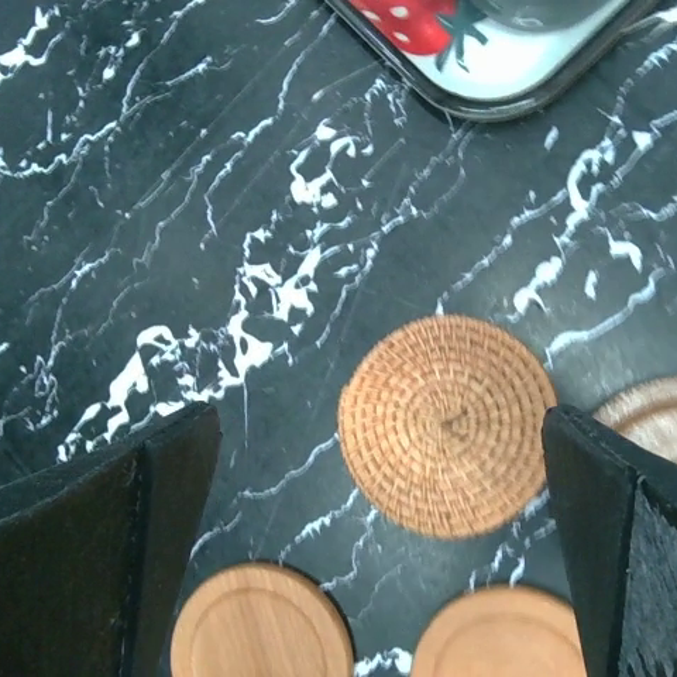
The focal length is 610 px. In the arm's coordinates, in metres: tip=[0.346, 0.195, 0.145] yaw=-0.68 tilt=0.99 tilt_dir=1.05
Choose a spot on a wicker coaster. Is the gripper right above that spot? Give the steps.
Wicker coaster: pixel (446, 395)
Spot straight below the gripper: (454, 411)
Gap right in the picture: about -0.003 m
Gap up in the picture: about 0.007 m
Picture right, in the arm's axes = (cos(yaw), sin(yaw)) = (cos(-0.68), sin(-0.68)) = (0.778, -0.629)
Picture up, in the arm's axes = (-sin(yaw), cos(yaw)) = (0.629, 0.778)
Move = gap right * picture right + gap up * picture up = -0.003 * (0.778, -0.629) + 0.007 * (0.629, 0.778) = (0.002, 0.007) m
Goal = tip + move = (0.346, 0.195) + (0.002, 0.007) = (0.348, 0.202) m
Distance to move = sqrt(0.002^2 + 0.007^2) = 0.007 m
Lined up (within 0.02 m)? 0.007 < 0.02, so yes
